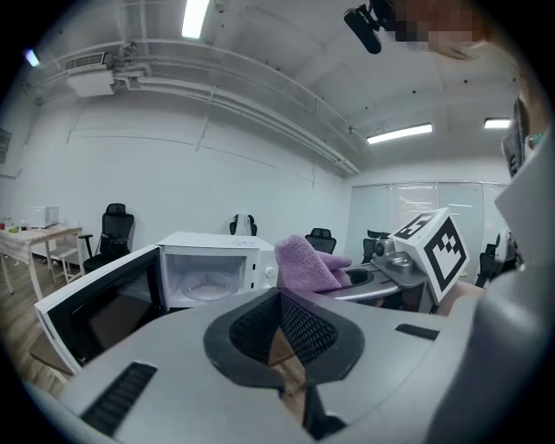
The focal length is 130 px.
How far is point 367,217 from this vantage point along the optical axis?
306.7 cm

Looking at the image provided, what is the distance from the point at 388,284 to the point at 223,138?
2.606m

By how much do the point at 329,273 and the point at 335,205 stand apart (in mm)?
3783

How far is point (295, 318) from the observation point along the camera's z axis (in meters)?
0.078

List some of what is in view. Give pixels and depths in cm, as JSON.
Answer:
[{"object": "plate", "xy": [209, 290], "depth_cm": 47.4}]

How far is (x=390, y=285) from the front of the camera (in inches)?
3.89

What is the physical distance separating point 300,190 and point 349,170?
165.8 centimetres

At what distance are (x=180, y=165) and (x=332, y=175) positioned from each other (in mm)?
3533

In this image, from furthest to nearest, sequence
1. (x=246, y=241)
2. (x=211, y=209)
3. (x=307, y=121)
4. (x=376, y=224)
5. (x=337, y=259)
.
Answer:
(x=376, y=224)
(x=307, y=121)
(x=211, y=209)
(x=246, y=241)
(x=337, y=259)

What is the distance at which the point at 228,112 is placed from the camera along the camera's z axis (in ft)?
6.218

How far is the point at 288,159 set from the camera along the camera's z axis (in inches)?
103.71

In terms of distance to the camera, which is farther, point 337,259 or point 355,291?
point 337,259

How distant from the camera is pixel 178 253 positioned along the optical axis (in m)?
0.360

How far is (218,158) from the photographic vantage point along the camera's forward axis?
192.8 centimetres

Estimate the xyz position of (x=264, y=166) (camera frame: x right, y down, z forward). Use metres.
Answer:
(-0.249, -1.102, 2.363)

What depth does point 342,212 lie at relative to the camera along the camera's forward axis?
12.066 feet

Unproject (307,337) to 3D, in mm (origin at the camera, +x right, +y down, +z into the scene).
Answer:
(18, 70, 64)

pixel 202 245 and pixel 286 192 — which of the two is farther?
pixel 286 192
